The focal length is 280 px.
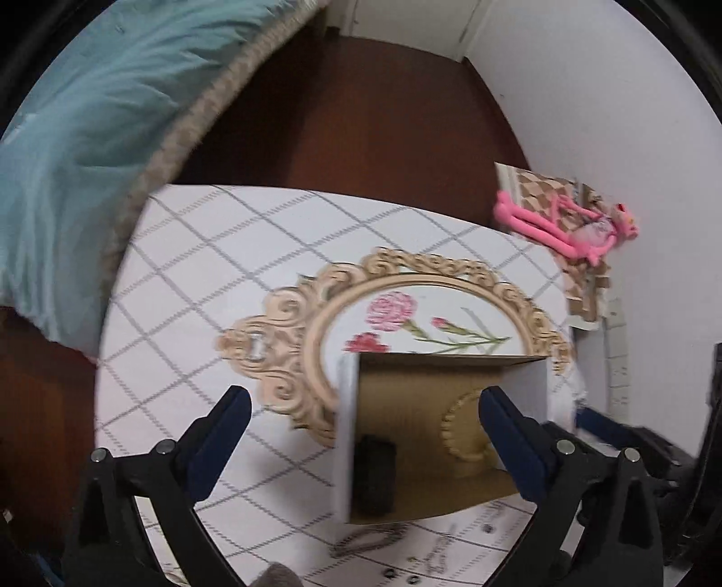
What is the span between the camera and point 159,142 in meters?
0.259

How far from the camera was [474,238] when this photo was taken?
308mm

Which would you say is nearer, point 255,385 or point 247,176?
point 255,385

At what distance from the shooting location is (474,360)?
208 mm

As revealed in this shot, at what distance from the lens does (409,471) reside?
0.221 metres

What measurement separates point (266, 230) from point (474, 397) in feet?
0.884

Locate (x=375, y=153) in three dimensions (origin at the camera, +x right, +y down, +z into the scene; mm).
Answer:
(47, -570, 915)

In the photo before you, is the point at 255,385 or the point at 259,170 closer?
the point at 255,385

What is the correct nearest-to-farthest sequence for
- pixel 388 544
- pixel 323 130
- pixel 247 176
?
pixel 388 544
pixel 247 176
pixel 323 130

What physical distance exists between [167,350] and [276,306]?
0.385ft

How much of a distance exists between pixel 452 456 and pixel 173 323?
0.297 metres

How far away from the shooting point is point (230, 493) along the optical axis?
18.6 cm

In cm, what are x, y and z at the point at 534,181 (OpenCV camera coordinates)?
(55.2, -40.4, 69.7)

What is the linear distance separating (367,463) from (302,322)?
0.436ft

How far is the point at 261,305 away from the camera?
24.1 centimetres

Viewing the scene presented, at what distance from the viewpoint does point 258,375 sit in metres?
0.223

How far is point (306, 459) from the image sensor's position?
0.691ft
